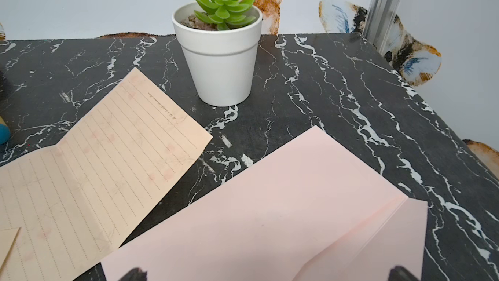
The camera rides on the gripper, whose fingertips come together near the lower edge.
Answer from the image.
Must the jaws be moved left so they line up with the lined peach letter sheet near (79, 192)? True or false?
True
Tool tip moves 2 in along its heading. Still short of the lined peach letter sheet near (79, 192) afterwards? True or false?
True
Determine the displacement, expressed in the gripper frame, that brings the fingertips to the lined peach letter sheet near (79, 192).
Left 6.2 in, down 1.5 in, forward 3.9 in
